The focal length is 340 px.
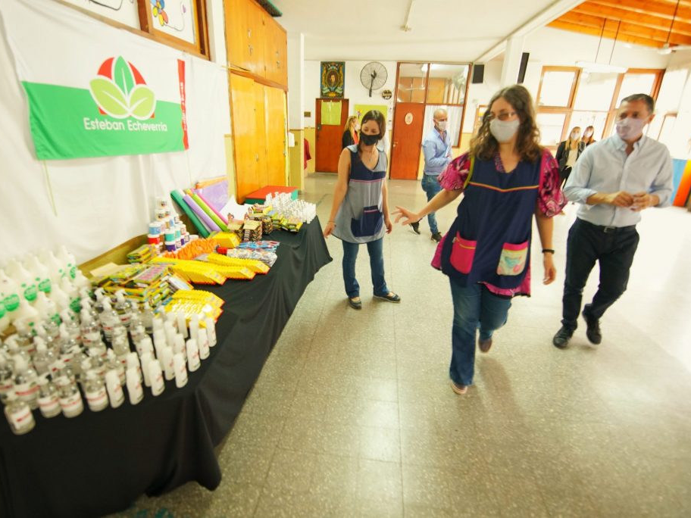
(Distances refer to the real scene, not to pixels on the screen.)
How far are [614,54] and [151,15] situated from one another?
10.7 metres

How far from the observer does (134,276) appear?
163 centimetres

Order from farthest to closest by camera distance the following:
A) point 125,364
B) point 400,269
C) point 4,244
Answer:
point 400,269 > point 4,244 > point 125,364

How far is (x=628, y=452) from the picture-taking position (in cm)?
168

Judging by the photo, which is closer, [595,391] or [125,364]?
[125,364]

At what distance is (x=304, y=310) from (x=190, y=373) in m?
1.56

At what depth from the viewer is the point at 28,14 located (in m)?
1.42

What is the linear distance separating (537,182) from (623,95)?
1089cm

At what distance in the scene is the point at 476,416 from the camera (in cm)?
183

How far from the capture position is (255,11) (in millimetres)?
4165

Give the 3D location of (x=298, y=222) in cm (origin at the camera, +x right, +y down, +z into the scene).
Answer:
(-39, -30, 283)

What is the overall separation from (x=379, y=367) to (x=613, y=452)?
121 cm

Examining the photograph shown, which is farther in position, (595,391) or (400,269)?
(400,269)

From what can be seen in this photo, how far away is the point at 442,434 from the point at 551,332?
58.0 inches

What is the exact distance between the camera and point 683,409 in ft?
6.43

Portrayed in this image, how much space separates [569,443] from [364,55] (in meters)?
9.70

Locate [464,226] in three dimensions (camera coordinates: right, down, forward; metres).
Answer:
(0.57, -0.16, 1.66)

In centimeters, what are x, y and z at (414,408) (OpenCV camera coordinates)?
(37, 81, 187)

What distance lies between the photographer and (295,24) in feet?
20.2

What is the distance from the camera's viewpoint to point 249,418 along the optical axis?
174 cm

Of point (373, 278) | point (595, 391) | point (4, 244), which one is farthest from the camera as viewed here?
point (373, 278)

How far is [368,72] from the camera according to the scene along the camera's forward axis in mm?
9651

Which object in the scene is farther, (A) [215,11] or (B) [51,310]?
(A) [215,11]
